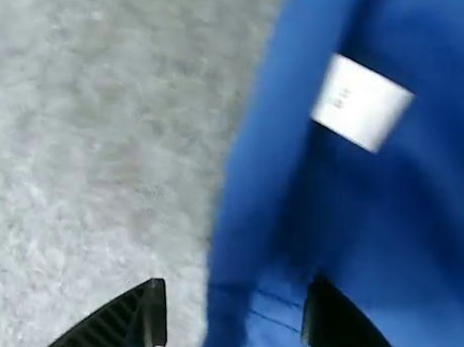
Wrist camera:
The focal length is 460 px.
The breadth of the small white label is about 0.019 m.
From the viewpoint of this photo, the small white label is 0.107 m away.
